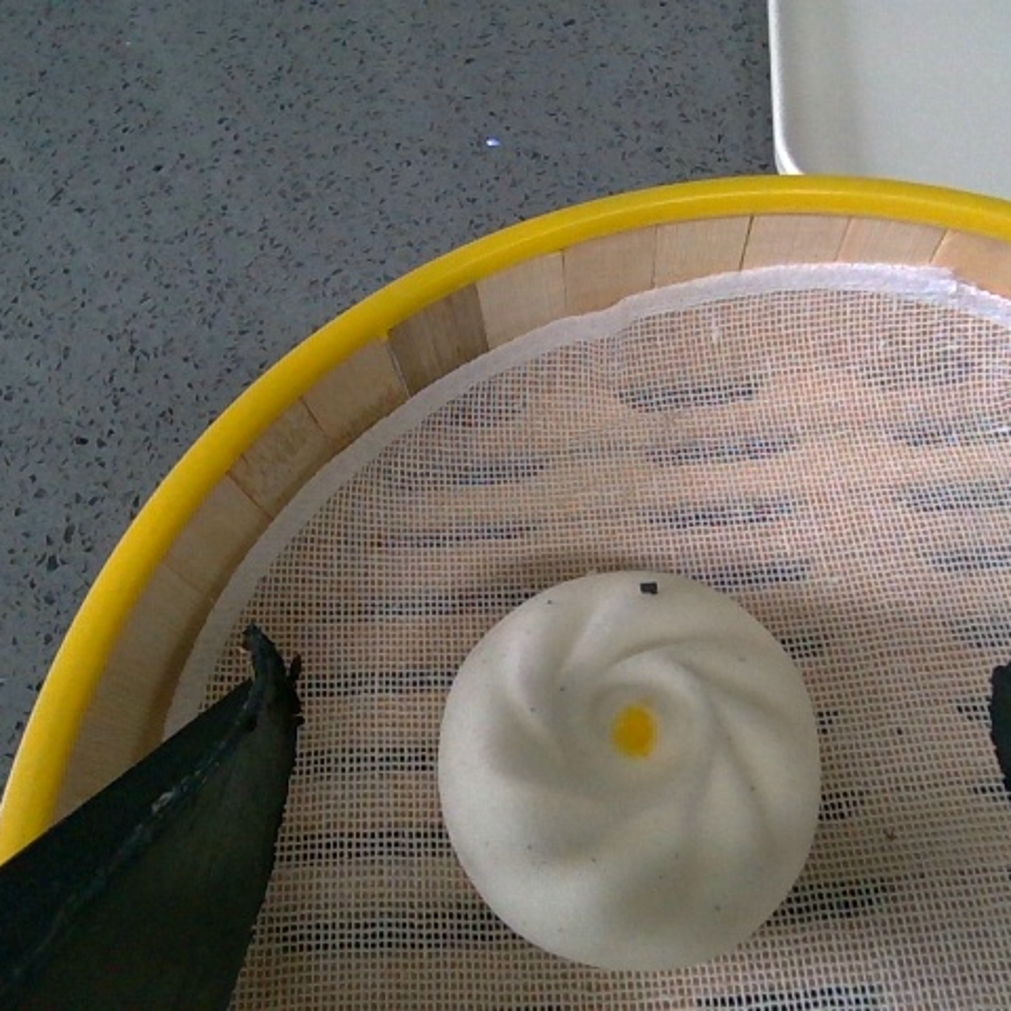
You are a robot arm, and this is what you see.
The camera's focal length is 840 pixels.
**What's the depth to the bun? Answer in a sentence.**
I'd say 10.6 centimetres.

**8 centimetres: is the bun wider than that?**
no

